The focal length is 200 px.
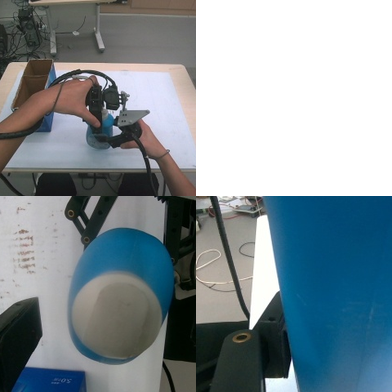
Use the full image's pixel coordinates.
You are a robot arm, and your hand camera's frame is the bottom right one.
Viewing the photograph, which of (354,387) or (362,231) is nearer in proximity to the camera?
(362,231)

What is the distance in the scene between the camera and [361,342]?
0.193ft

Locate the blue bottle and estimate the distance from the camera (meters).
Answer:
(361, 271), 0.045 meters

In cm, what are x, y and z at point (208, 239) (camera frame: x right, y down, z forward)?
(-90.6, -58.4, 231.1)

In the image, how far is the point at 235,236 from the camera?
7.441 ft

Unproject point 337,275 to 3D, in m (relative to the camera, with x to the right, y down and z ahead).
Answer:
(0.011, -0.004, 0.047)

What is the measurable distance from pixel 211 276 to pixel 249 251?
1.379 ft

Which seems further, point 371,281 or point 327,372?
point 327,372

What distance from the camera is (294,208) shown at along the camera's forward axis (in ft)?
0.136

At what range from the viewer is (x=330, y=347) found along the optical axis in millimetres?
63

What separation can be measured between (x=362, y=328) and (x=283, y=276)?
0.027 metres

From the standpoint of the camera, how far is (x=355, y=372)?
6.8 centimetres

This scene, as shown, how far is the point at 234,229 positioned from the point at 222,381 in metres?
2.572

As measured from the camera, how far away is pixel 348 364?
66mm

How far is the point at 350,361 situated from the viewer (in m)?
0.065

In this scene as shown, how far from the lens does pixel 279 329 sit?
7.9cm

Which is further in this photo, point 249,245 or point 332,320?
point 249,245
